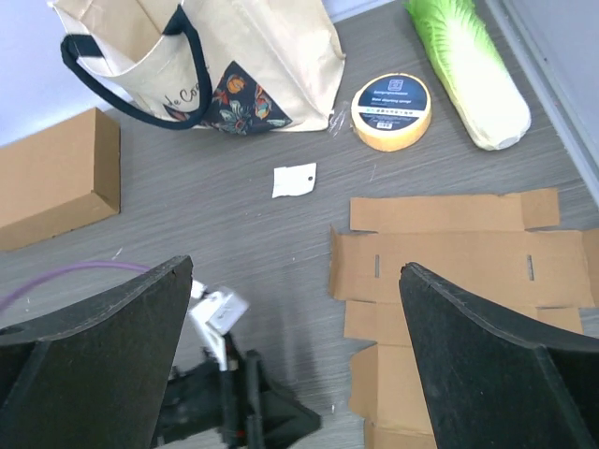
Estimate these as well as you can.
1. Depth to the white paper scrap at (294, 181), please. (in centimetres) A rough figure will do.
55 cm
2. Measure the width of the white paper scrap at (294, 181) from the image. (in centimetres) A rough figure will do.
6 cm
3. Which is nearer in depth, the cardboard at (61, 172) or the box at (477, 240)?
the box
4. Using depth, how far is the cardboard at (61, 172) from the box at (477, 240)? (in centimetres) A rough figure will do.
66 cm
